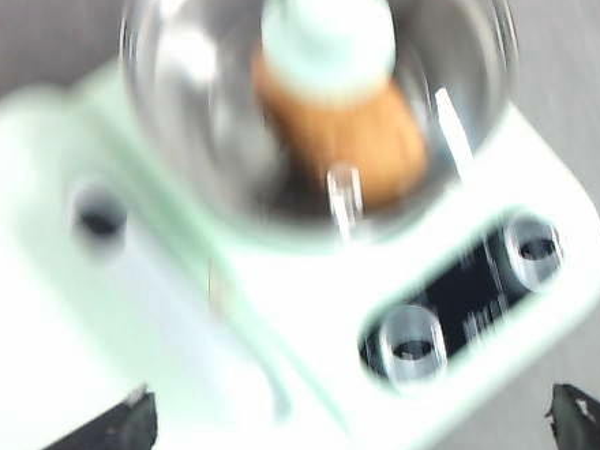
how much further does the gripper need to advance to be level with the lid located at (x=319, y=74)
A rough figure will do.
12 cm

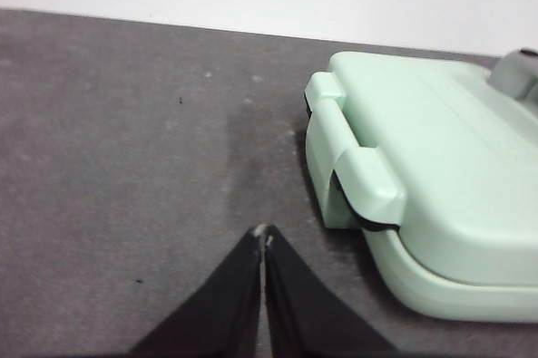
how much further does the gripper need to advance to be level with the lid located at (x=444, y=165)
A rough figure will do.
12 cm

